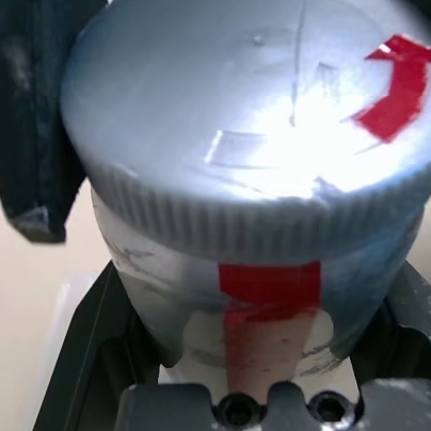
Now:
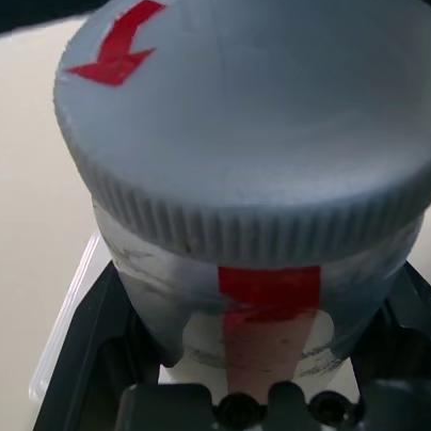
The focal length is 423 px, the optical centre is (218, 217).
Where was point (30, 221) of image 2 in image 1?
out of view
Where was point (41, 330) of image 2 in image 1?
[3, 375]
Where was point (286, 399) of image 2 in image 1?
on the gripper
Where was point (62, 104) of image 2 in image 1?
moved
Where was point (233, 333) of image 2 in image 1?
on the gripper
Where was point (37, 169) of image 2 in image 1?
out of view
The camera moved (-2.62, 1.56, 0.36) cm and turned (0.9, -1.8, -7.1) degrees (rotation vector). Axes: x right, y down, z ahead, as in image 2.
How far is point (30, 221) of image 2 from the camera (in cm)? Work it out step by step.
Same point in image 1: out of view, so can't triangulate
Depth: about 30.4 cm
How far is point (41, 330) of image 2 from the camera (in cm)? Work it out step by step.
Same point in image 1: (3, 375)
Lens distortion: small
Corrected for the turn = (3, 375) rotated by (-0.9, 1.8, 7.1) degrees = (0, 353)
Shift in x = 0 - 41 = -41 px
Pixels from centre = 0 - 218 = -218 px
Depth = (focal length * move right - pixels from centre * move ahead) / shift = (423 * (-2.62) - (-218) * 0.36) / (-41) = (-1108.26 - (-78.48)) / (-41) = -1029.78 / (-41) = 25.1 cm
